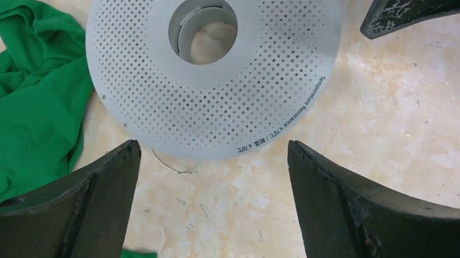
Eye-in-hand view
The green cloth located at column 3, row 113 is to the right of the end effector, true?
no
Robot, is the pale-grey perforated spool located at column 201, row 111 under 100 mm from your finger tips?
yes
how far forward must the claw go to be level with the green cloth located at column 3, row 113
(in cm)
9.3
